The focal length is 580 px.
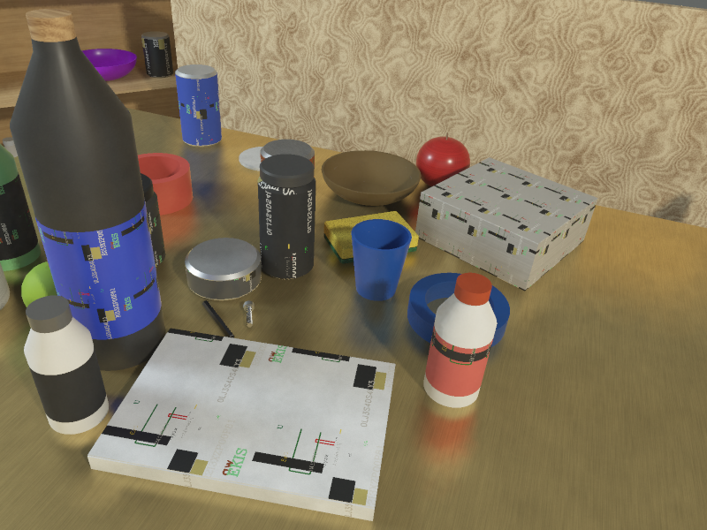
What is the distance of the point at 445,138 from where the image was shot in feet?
2.906

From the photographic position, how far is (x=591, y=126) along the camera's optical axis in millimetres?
1041

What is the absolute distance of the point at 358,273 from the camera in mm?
657

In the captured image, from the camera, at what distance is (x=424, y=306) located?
62.7 centimetres

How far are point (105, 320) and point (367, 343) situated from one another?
10.02 inches

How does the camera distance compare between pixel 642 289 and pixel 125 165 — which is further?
pixel 642 289

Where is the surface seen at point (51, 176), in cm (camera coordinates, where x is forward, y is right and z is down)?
(43.9, -22.8, -6.7)

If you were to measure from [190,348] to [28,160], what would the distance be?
221mm

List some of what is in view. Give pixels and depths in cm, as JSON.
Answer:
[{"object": "bottle", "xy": [87, 194], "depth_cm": 45.2}, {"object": "box", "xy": [505, 220], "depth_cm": 70.4}, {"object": "can", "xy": [223, 268], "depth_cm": 64.3}]

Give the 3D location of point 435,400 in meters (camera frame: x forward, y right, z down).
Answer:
(0.548, 0.077, 0.128)

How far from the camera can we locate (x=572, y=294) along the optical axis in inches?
27.71

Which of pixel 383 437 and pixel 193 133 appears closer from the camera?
pixel 383 437

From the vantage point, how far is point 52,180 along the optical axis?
17.36 inches

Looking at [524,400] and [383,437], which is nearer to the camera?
[383,437]

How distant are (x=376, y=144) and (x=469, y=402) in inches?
29.98

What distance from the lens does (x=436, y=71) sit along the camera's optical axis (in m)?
1.084

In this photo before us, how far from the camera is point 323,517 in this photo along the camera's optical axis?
445mm

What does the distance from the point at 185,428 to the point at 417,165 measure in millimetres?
556
